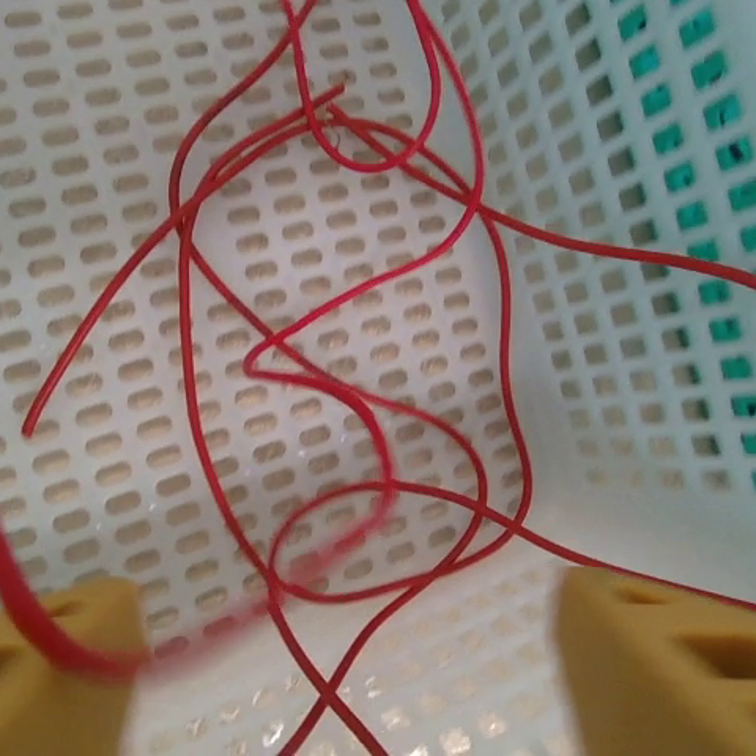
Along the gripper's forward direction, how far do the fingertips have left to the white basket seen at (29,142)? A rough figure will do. Along where the gripper points, the separation between its tips and the white basket seen at (29,142) is 0.13 metres.
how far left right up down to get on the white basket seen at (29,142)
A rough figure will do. The planar move that aligns the end effector with the white basket seen at (29,142) is 0.10 metres left and 0.05 metres up.
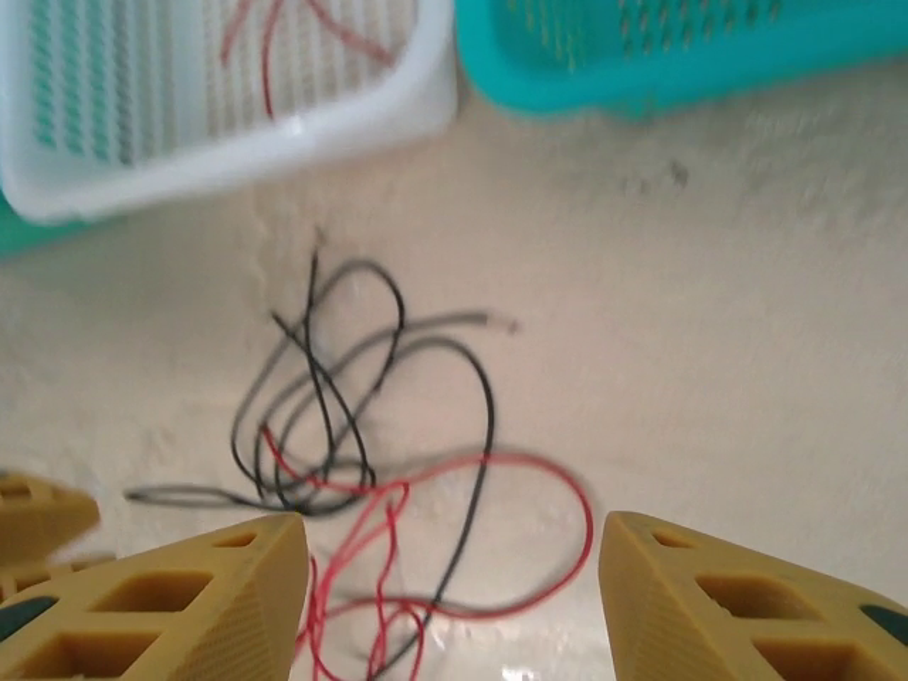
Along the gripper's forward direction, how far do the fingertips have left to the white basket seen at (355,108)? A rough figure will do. Along where the gripper points, the separation between its tips and the white basket seen at (355,108) is 0.16 metres.
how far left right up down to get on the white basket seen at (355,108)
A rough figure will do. The planar move that aligns the end effector with the white basket seen at (355,108) is 0.04 metres left and 0.05 metres up.
